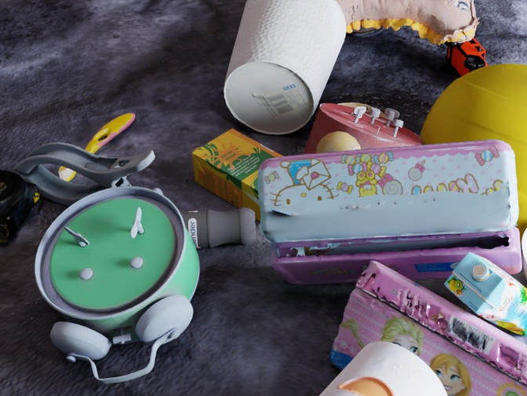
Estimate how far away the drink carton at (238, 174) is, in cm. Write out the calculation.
Edges: (230, 129), (258, 220)
Physical size parallel to the image plane ≈ 9.9 cm
Size in pixels = sqrt((258 - 230)^2 + (220 - 129)^2) = 95 px
Focal length ≈ 720 px
Depth = focal length * physical size / size in pixels = 720 * 9.9 / 95 = 75.0 cm
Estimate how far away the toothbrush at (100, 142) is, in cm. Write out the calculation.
Edges: (60, 178), (130, 112)
Physical size parallel to the image plane ≈ 10.7 cm
Size in pixels = sqrt((130 - 60)^2 + (178 - 112)^2) = 96 px
Depth = focal length * physical size / size in pixels = 720 * 10.7 / 96 = 80.2 cm
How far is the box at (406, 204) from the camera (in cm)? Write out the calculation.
Edges: (260, 220), (517, 205)
Physical size parallel to the image plane ≈ 21.5 cm
Size in pixels = sqrt((517 - 260)^2 + (220 - 205)^2) = 257 px
Depth = focal length * physical size / size in pixels = 720 * 21.5 / 257 = 60.2 cm
